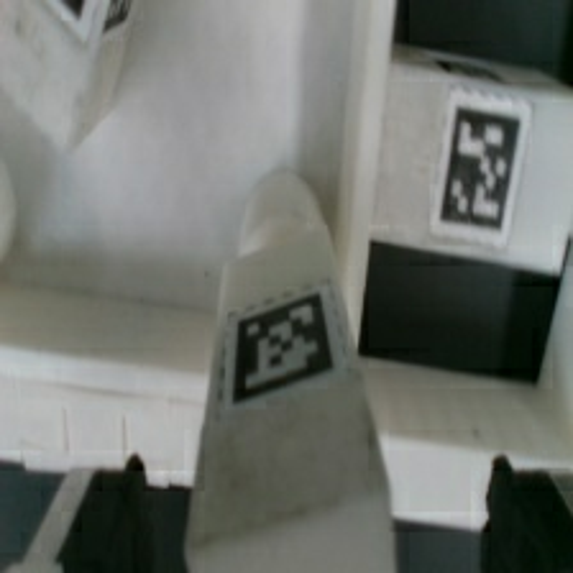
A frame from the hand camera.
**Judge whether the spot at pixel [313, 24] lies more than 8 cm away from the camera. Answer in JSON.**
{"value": true}

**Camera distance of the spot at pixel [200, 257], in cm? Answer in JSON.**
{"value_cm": 15.5}

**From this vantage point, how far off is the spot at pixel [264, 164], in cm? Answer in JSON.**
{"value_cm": 14.7}

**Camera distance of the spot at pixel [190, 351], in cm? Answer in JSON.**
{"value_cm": 14.7}

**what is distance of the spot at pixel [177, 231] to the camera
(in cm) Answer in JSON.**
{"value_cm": 15.2}

